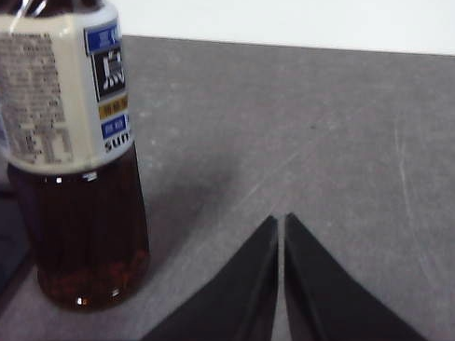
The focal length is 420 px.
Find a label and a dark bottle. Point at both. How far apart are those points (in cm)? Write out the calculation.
Label: pixel (52, 77), depth ≈ 17.7 cm
Dark bottle: pixel (48, 50), depth ≈ 17.2 cm
Offset across the image ≈ 1.0 cm
Depth offset = 17.7 - 17.2 = 0.5 cm
Distance = sqrt(offset across the image^2 + depth offset^2) = sqrt(1.0^2 + 0.5^2) = 1.1 cm
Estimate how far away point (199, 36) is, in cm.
70.4
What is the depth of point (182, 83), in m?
0.544
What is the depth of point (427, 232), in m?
0.329
